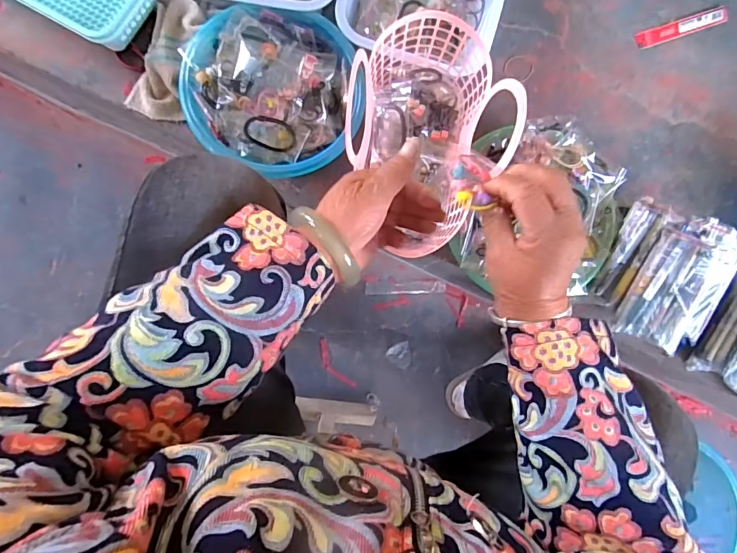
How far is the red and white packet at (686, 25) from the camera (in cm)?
74.1
